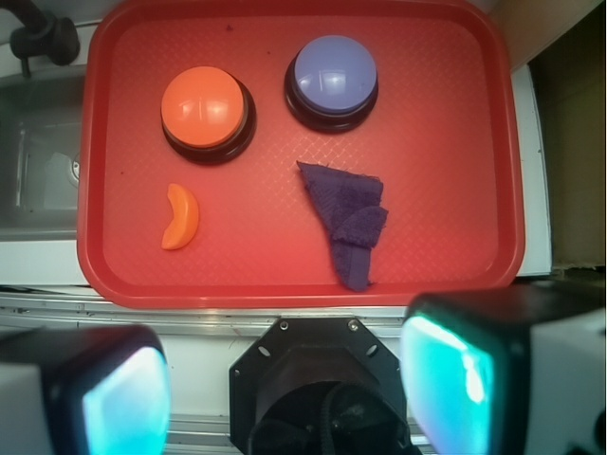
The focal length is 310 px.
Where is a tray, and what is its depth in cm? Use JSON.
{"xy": [446, 142], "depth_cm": 29.4}
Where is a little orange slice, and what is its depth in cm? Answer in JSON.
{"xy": [178, 216], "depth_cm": 27.4}
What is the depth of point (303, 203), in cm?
28.8
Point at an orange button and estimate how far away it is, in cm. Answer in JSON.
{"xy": [204, 106], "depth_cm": 25.7}
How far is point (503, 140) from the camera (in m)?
0.290
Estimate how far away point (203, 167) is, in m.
0.289
